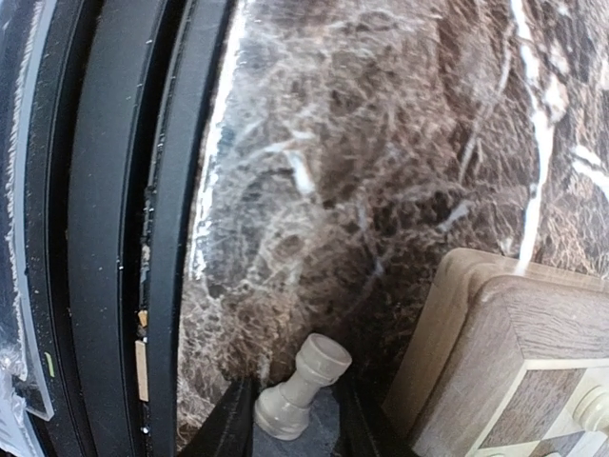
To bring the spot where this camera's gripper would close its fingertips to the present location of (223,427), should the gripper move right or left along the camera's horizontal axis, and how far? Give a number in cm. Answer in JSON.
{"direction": "left", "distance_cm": 1.8}

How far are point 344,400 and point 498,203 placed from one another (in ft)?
0.23

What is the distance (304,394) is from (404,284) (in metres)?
0.04

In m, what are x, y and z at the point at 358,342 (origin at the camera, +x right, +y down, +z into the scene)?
(0.018, 0.033, 0.090)

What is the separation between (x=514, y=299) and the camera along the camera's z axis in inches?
2.39

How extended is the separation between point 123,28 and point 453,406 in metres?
0.13

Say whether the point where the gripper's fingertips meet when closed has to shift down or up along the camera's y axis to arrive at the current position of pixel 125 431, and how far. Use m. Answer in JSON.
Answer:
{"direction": "down", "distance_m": 0.030}

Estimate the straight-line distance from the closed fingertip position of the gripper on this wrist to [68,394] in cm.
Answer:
9.4

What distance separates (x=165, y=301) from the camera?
0.09m

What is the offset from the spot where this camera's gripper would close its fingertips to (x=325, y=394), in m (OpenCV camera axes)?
(0.009, 0.001, 0.001)

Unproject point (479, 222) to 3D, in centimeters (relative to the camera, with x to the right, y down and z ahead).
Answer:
(5.1, -0.2, 8.2)

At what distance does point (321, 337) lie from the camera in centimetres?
8.8

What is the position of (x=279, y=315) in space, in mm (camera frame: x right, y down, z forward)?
(-5, 24, 88)

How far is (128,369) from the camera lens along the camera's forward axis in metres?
0.10

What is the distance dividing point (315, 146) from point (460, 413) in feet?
0.26

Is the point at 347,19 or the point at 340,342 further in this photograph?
the point at 340,342

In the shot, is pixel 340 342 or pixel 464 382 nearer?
pixel 464 382

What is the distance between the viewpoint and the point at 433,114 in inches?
2.96

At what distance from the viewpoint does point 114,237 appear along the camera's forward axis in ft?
0.27

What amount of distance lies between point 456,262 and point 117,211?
91 mm

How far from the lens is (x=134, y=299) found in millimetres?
90

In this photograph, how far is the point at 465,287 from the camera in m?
0.07

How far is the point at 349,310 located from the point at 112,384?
0.09 metres

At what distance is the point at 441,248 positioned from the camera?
84 millimetres
